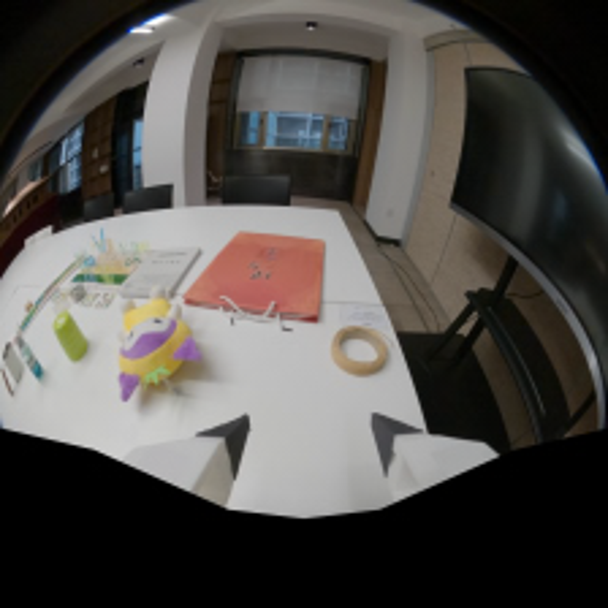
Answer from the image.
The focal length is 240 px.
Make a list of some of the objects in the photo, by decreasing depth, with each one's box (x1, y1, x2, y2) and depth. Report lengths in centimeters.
black chair: [223, 174, 290, 206]; 147.1 cm
black chair: [122, 185, 174, 214]; 128.0 cm
red paper folder: [185, 233, 326, 320]; 57.9 cm
gray book: [119, 247, 201, 299]; 55.2 cm
beige tape roll: [331, 326, 388, 377]; 43.5 cm
yellow purple plush toy: [119, 288, 201, 402]; 29.4 cm

